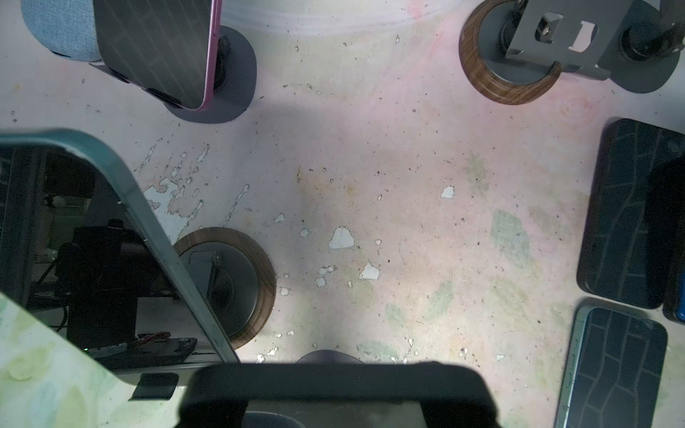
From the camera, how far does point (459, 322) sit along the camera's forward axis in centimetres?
20.3

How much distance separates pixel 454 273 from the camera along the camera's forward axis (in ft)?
0.672

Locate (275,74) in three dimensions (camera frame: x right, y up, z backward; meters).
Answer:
(-0.050, 0.130, -0.209)

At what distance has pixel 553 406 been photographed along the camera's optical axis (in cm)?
20.2

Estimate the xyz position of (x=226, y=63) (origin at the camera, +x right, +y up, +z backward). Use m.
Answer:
(-0.093, 0.137, -0.207)

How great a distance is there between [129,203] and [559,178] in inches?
11.84

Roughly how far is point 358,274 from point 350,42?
0.191m

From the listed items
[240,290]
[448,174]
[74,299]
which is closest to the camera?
[74,299]

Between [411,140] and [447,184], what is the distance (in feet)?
0.157

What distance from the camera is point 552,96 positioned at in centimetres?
21.9

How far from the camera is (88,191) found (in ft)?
0.219

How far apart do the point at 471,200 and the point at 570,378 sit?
15.8 cm

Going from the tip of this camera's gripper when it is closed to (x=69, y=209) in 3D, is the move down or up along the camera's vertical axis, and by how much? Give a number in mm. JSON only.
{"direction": "up", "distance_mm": 58}

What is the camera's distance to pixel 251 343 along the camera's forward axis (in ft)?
0.643

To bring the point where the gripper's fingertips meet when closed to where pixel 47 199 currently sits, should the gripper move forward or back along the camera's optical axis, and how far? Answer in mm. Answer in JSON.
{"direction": "back", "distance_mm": 26}

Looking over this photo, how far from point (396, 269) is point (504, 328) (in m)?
0.104

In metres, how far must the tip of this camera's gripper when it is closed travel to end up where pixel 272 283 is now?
0.114

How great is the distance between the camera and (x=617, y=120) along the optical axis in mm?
219

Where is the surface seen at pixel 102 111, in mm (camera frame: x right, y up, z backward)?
(-193, 96, -201)

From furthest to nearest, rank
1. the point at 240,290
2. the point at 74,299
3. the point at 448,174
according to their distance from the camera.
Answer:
1. the point at 448,174
2. the point at 240,290
3. the point at 74,299

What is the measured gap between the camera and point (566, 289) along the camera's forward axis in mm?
208

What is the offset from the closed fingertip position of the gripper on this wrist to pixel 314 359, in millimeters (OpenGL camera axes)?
(-14, -45, -103)

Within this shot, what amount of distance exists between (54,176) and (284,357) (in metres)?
0.175

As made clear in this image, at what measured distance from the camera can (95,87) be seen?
0.663 feet

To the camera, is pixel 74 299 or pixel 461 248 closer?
pixel 74 299

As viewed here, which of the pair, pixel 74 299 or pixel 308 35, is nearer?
pixel 74 299

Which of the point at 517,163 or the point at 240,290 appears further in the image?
the point at 517,163
